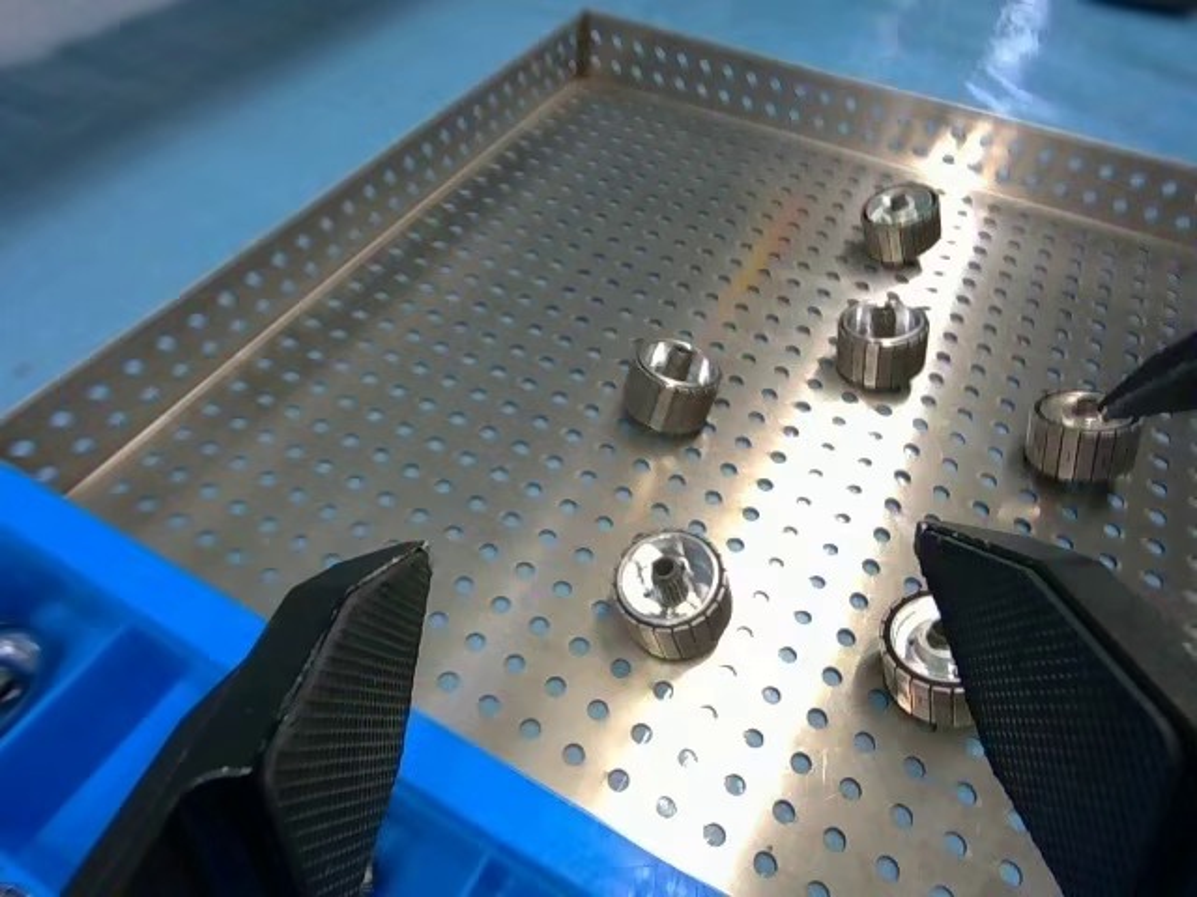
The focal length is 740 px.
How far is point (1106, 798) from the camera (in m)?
0.066
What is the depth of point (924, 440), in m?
0.320
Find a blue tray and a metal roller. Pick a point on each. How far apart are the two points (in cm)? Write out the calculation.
Blue tray: at (139, 636), depth ≈ 20.3 cm
Metal roller: at (1078, 443), depth ≈ 28.6 cm
Offset across the image ≈ 32.0 cm
Depth offset = 28.6 − 20.3 = 8.3 cm
Total distance = √(offset across the image² + depth offset²) = √(32.0² + 8.3²) = 33.1 cm
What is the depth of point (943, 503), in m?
0.299
